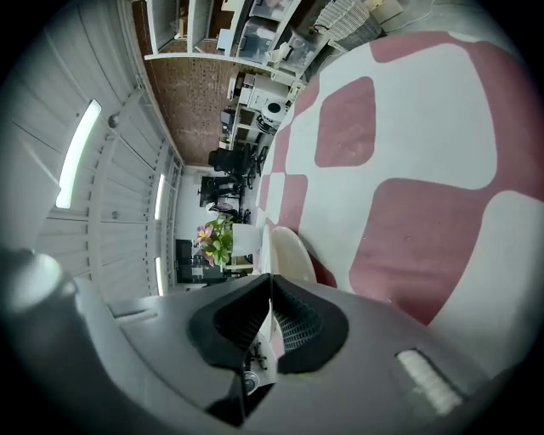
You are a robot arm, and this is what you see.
Give me the range from the camera to the point at [302, 194]. A rough figure will do.
Answer:
Around 15 centimeters
Is the point at [159, 200] further back in the scene than the point at [310, 172]? (Y/N)
Answer:
Y
So which is further, the point at [204, 148] or the point at [297, 189]?
Answer:
The point at [204, 148]
How far away does the point at [325, 196] sit from the point where this was shot? A rough figure will do.
Answer:
Around 12 centimeters
Please tell me the depth of the point at [347, 192] as seen from the camera. A rough figure will do.
Answer:
Around 9 centimeters
dist the point at [204, 148] to the point at [347, 192]? A rough figure will do.
Answer:
Around 454 centimeters
